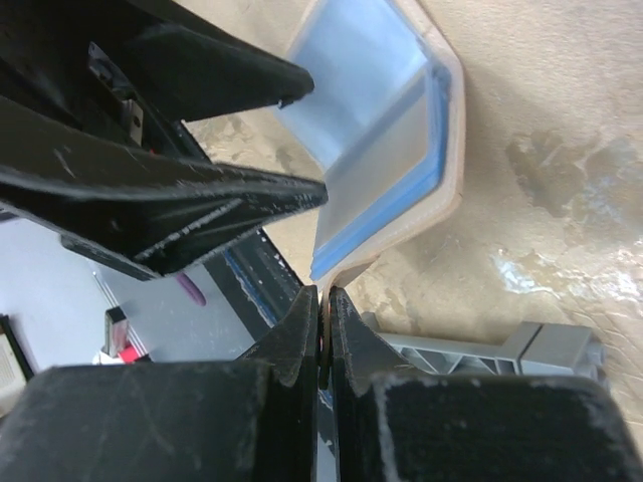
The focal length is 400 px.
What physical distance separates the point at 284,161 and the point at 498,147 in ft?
0.475

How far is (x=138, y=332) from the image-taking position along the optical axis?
70.2 centimetres

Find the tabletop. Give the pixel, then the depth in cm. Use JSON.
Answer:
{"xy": [563, 121], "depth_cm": 14.7}

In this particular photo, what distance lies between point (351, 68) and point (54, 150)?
0.473 ft

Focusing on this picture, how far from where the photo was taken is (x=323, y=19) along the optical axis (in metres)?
0.203

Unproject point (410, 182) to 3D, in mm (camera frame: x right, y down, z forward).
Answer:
(27, -22, 133)

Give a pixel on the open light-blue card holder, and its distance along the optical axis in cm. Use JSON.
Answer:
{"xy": [387, 152], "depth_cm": 16.5}

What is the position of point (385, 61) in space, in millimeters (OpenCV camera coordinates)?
(27, -88, 187)

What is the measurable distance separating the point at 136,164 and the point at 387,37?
0.128 metres

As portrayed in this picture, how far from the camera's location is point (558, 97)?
14.6cm

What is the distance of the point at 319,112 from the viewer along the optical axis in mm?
225

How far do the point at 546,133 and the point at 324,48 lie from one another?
0.120 meters

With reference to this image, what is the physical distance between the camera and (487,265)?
190 mm

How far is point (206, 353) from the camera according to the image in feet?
1.609

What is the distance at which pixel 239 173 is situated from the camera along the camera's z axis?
0.462 ft

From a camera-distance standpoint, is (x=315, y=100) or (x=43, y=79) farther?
(x=315, y=100)

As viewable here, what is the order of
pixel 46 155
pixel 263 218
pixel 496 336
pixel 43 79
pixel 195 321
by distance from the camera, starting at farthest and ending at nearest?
pixel 195 321, pixel 496 336, pixel 263 218, pixel 43 79, pixel 46 155

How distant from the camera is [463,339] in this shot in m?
0.216

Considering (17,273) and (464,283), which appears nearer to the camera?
(464,283)
